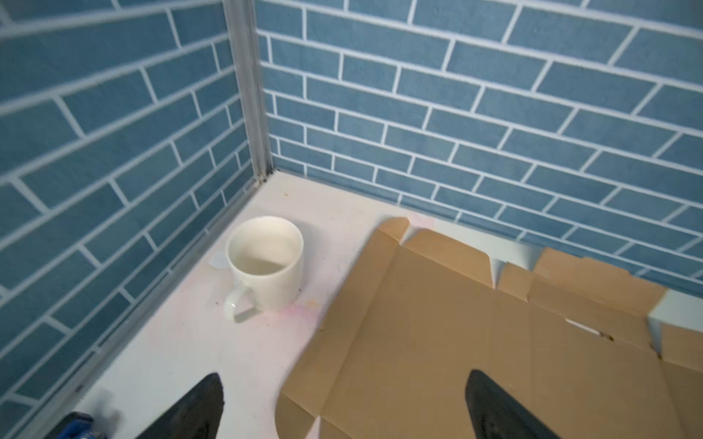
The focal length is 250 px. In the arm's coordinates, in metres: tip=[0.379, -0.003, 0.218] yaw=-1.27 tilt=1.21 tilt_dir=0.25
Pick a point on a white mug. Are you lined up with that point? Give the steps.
White mug: at (264, 244)
Going straight down, the gripper lands: below the picture
Offset right in the picture ≈ -0.076 m
Offset up in the picture ≈ 0.183 m
Picture right, in the arm's axes = (cos(yaw), sin(yaw)) = (cos(-1.27), sin(-1.27)) = (0.296, -0.955)
Picture up, in the arm's axes = (-sin(yaw), cos(yaw)) = (0.955, 0.296)
Move = offset right × picture right + offset up × picture up = -0.076 × (0.296, -0.955) + 0.183 × (0.955, 0.296) = (0.152, 0.127) m
New position = tip + move = (0.379, -0.003) + (0.152, 0.127) = (0.531, 0.124) m
Length of the move = √(0.152² + 0.127²) = 0.198 m
Lined up (within 0.02 m)? 0.198 ≥ 0.02, so no
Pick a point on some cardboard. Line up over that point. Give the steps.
Cardboard: at (418, 323)
Going straight down, the gripper lands: below the picture
Offset right in the picture ≈ 0.139 m
Offset up in the picture ≈ 0.124 m
Picture right, in the arm's axes = (cos(yaw), sin(yaw)) = (cos(-1.27), sin(-1.27)) = (0.296, -0.955)
Picture up, in the arm's axes = (-sin(yaw), cos(yaw)) = (0.955, 0.296)
Move = offset right × picture right + offset up × picture up = 0.139 × (0.296, -0.955) + 0.124 × (0.955, 0.296) = (0.160, -0.096) m
New position = tip + move = (0.379, -0.003) + (0.160, -0.096) = (0.539, -0.099) m
Length of the move = √(0.160² + (-0.096)²) = 0.187 m
Lined up before moving (within 0.02 m)? 0.187 ≥ 0.02, so no
